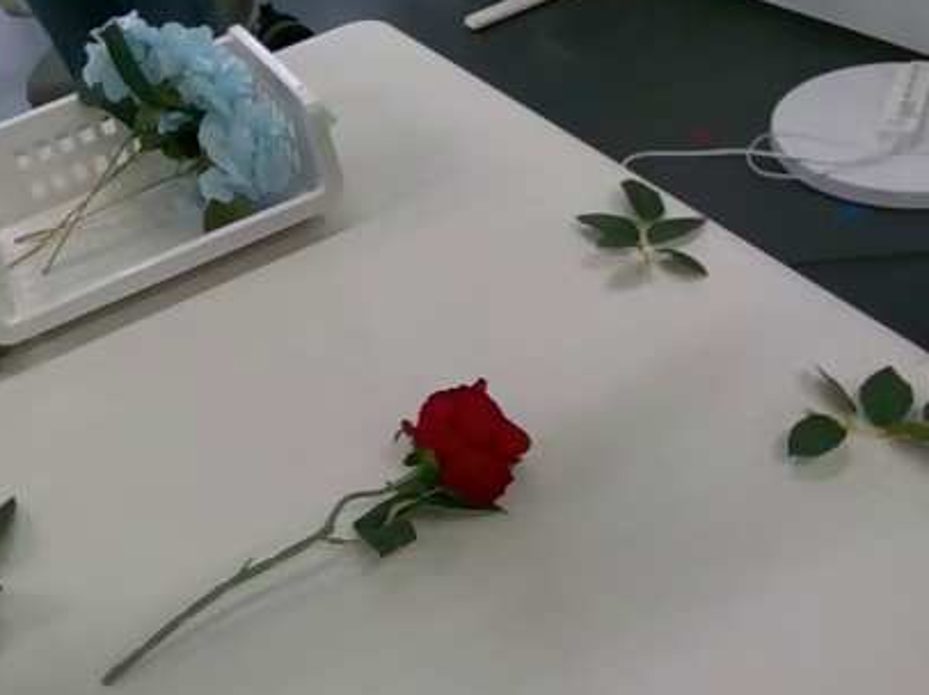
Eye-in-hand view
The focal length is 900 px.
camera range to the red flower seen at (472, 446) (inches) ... 22.8
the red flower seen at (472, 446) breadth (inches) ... 3.0
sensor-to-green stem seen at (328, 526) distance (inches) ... 24.2
